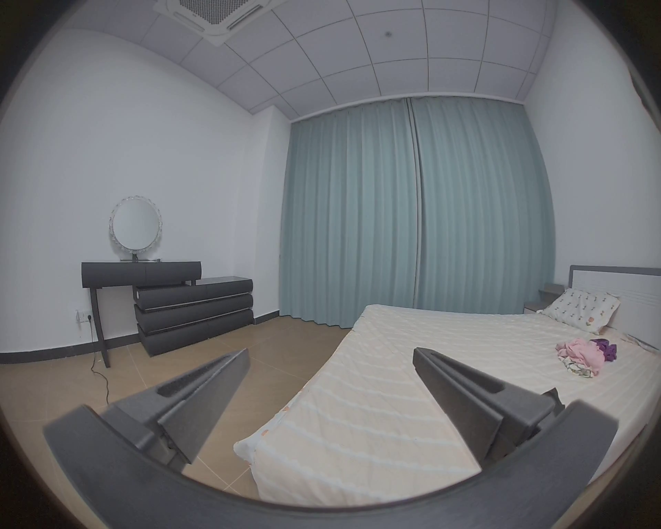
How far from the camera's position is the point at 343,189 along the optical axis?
2014 mm

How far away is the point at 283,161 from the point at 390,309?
2.32 metres

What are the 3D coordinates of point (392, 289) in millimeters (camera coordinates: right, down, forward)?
(664, 262, 1808)

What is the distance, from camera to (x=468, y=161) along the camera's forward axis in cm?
144.6

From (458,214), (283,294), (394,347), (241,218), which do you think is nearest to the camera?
(394,347)

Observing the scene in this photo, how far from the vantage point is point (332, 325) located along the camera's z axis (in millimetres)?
2095

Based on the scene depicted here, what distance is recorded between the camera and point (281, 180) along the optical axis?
7.457ft

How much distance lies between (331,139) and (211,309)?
244.6 centimetres

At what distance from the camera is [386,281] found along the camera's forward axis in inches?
72.26

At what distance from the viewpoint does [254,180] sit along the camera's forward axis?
6.494 ft

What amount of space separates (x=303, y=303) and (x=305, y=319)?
208mm

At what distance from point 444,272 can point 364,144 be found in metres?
1.73

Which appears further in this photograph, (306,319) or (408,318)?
(306,319)

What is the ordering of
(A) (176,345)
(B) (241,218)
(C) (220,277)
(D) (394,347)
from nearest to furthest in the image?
(D) (394,347), (A) (176,345), (C) (220,277), (B) (241,218)

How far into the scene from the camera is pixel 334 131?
6.728 ft

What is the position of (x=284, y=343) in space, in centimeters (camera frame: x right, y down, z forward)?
(-42.0, 74.2, 157.1)

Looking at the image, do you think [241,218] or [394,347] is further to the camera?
[241,218]

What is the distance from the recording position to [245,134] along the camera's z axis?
2.01 meters

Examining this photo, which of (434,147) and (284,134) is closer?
(434,147)

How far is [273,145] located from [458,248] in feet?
8.32

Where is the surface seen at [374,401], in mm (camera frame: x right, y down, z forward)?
(128, 392, 426)

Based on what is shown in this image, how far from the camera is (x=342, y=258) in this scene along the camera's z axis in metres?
2.03

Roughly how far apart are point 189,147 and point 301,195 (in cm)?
144.7
